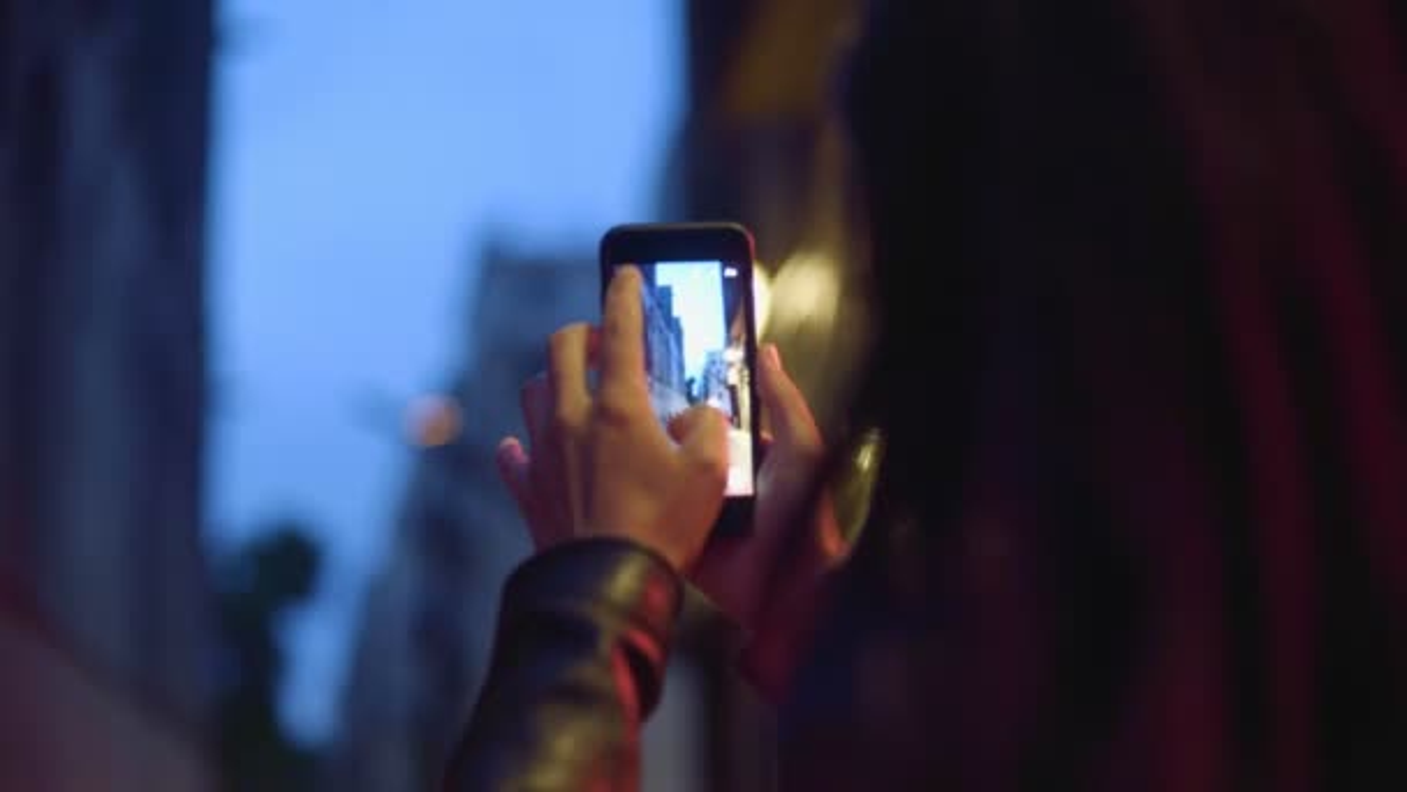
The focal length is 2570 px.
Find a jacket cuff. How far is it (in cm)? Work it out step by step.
Location: (605, 600)
Edges: (526, 561), (672, 635)
Span in the image = √((672 - 526)² + (635 - 561)²) = 164 px
True span ≈ 6.0 cm
Depth = focal length × true span / span in the image = 2570 × 6.0 / 164 = 94.0 cm
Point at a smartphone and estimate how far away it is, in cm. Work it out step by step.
Location: (700, 334)
Edges: (667, 223), (750, 529)
Span in the image = √((750 - 667)² + (529 - 223)²) = 317 px
True span ≈ 14.5 cm
Depth = focal length × true span / span in the image = 2570 × 14.5 / 317 = 117.6 cm
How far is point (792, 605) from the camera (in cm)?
106.3
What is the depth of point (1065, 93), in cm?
84.2
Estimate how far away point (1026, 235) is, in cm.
83.4
